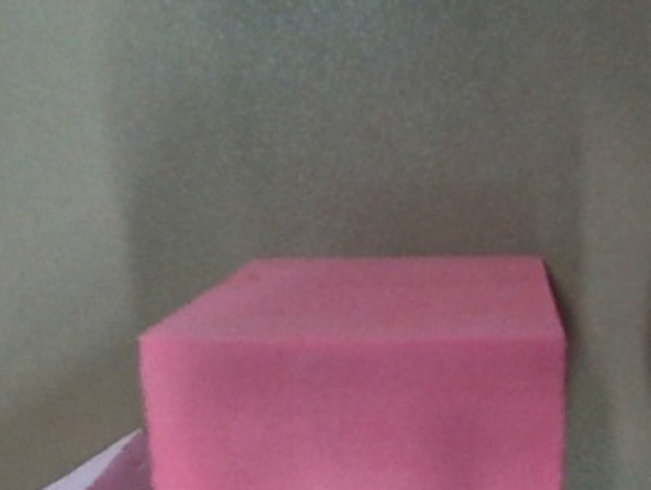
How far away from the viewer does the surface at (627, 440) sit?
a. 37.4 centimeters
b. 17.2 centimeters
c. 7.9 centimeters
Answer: b
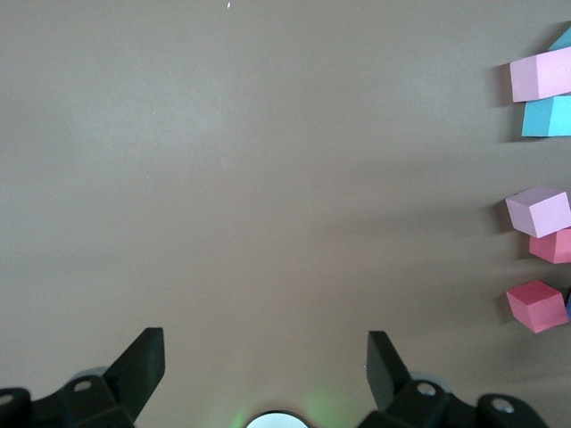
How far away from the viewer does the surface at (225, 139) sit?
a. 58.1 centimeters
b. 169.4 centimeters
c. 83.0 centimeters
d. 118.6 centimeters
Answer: a
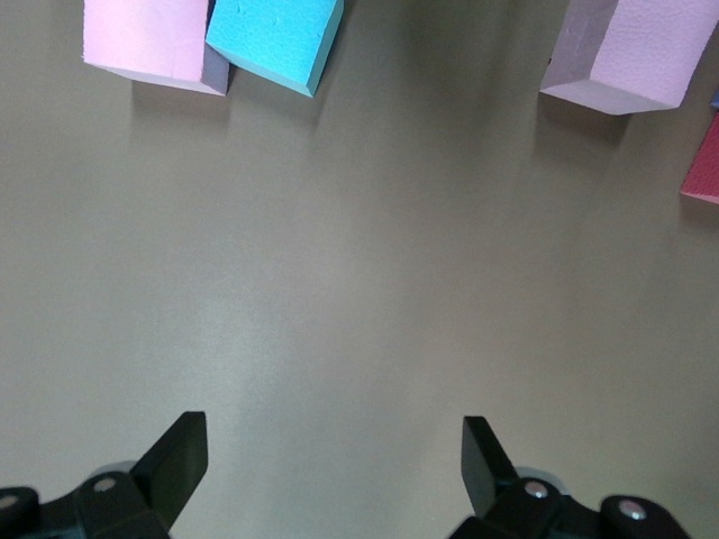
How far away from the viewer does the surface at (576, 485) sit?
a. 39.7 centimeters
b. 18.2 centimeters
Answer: a
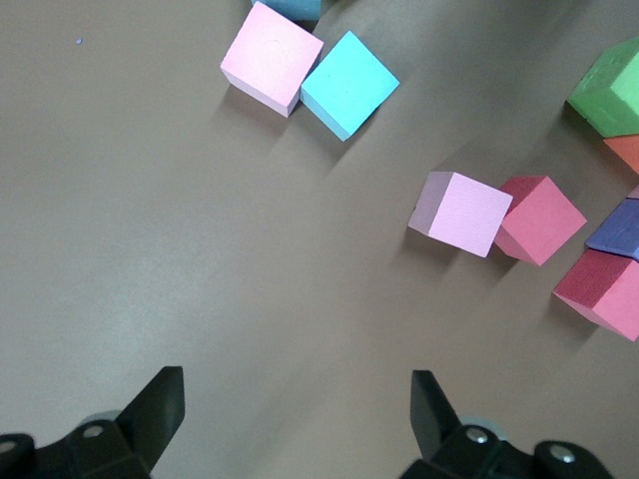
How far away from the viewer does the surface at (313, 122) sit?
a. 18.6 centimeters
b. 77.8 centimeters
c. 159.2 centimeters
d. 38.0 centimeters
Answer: d
